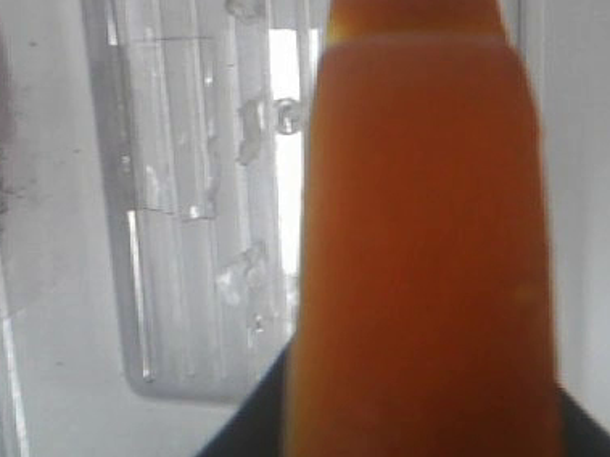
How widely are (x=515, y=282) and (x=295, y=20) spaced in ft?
0.530

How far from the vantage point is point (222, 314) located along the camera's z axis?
0.246 metres

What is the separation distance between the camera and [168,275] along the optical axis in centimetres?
24.7

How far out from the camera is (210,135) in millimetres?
227

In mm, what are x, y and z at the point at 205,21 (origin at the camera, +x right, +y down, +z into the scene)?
(-27, -56, 218)

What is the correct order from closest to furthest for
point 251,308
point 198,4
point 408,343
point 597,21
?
point 408,343 < point 597,21 < point 198,4 < point 251,308

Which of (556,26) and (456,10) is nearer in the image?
(456,10)

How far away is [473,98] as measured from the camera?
0.209ft

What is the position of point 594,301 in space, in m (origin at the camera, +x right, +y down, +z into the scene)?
(0.077, 0.020, 0.212)

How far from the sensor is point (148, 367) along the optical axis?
25.9 centimetres

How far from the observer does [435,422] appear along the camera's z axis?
0.059 m

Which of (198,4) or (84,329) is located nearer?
(198,4)

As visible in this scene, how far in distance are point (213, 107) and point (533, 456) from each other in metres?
0.176

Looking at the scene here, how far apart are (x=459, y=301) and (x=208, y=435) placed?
21.1 cm

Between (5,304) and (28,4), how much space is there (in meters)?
0.092

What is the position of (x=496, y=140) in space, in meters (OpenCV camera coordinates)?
(0.015, -0.007, 0.062)

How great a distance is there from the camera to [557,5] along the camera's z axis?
191mm

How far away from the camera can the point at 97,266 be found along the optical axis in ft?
0.830

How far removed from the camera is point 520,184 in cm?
6.2

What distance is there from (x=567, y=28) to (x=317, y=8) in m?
0.064

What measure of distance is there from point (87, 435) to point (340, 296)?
228 millimetres

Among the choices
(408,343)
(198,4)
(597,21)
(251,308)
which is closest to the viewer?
(408,343)

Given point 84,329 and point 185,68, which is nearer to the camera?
point 185,68
